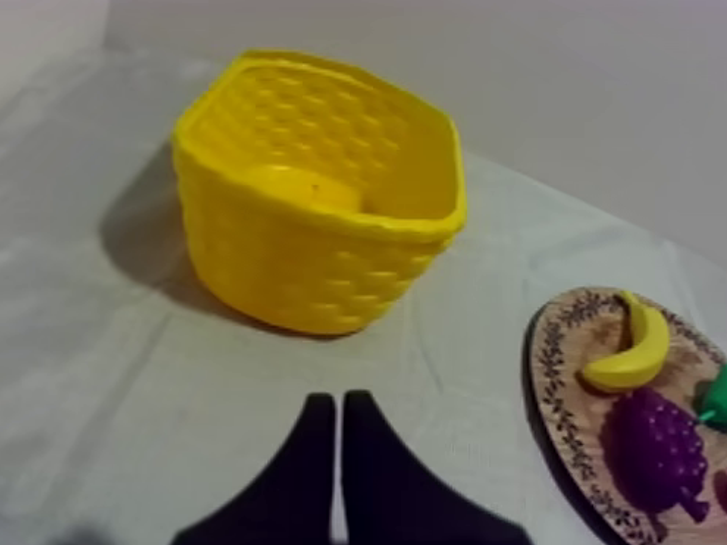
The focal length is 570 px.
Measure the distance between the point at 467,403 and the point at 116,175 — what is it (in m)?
0.35

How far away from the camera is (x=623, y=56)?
59.2cm

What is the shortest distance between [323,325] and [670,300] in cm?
43.0

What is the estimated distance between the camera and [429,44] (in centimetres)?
62.7

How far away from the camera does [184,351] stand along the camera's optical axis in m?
0.35

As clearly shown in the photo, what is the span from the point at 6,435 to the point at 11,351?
0.06 meters

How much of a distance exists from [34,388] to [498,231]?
45.5 centimetres

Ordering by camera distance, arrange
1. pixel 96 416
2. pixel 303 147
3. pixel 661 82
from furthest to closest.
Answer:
pixel 661 82, pixel 303 147, pixel 96 416

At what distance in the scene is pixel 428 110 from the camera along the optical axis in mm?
473

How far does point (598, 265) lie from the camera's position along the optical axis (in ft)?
1.94

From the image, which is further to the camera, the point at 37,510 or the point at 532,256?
the point at 532,256

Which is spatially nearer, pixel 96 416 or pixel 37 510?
pixel 37 510

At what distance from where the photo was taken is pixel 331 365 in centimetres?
38.1

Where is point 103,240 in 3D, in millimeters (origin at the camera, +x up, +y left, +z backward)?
(25, 199, -405)

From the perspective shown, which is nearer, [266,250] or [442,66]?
[266,250]

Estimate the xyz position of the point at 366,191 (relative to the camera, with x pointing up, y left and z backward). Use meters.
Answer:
(0.075, -0.003, -0.528)

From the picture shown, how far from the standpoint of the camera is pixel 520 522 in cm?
32.1

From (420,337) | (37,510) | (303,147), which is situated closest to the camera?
(37,510)

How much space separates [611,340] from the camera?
1.586 ft

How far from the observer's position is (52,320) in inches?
13.16

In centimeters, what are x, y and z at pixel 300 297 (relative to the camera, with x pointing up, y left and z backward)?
(-1.6, 3.9, -35.4)

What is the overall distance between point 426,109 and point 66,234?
314 millimetres

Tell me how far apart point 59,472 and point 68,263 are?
0.560 feet
